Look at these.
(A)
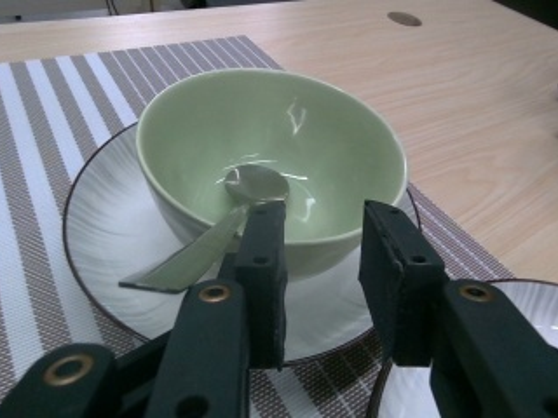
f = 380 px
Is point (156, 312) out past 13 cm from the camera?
yep

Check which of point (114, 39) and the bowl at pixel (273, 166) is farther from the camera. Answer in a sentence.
Comparing point (114, 39) with the bowl at pixel (273, 166), the object at greater depth is point (114, 39).

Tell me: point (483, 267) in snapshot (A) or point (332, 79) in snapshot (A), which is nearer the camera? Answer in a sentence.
Between point (332, 79) in snapshot (A) and point (483, 267) in snapshot (A), the nearer to the camera turns out to be point (483, 267) in snapshot (A).

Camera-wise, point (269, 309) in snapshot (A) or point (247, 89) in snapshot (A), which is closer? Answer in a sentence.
For point (269, 309) in snapshot (A) versus point (247, 89) in snapshot (A), closer to the camera is point (269, 309) in snapshot (A).

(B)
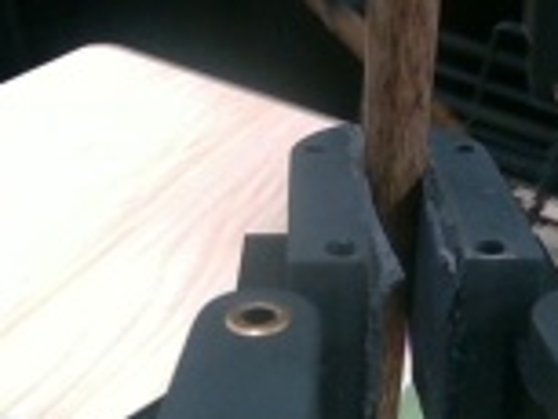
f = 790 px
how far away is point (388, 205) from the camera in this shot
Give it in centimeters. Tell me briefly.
Point (388, 205) sits 9.4 cm from the camera.

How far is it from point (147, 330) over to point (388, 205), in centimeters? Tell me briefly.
The distance from point (147, 330) to point (388, 205) is 34.5 cm.

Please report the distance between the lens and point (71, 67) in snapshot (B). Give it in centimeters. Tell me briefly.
Point (71, 67) in snapshot (B) is at a depth of 66.4 cm.

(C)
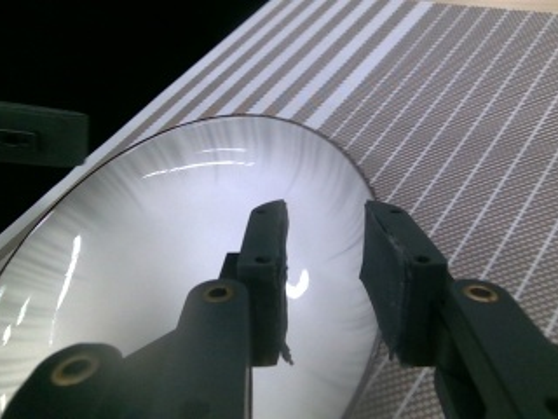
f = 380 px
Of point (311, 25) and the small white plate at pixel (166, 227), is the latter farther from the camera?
nope

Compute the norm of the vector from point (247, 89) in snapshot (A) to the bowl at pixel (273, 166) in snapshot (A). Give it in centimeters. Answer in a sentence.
From point (247, 89) in snapshot (A) to the bowl at pixel (273, 166) in snapshot (A) it is 4.8 cm.

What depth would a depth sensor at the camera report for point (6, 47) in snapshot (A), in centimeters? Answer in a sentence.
Measured from the camera, point (6, 47) in snapshot (A) is 32.8 cm away.

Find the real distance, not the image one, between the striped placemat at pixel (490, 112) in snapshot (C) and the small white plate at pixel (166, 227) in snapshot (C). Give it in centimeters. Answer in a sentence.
The distance separating the striped placemat at pixel (490, 112) in snapshot (C) and the small white plate at pixel (166, 227) in snapshot (C) is roughly 17.3 cm.

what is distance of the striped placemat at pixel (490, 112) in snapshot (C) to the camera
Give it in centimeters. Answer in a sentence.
In camera coordinates, the striped placemat at pixel (490, 112) in snapshot (C) has a depth of 18.8 cm.

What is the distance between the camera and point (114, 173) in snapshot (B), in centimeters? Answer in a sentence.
From the lens, point (114, 173) in snapshot (B) is about 54.1 cm away.

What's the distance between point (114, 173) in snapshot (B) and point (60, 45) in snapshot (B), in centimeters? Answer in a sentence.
As the crow flies, point (114, 173) in snapshot (B) to point (60, 45) in snapshot (B) is 111.1 cm.

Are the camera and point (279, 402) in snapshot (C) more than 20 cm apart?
nope

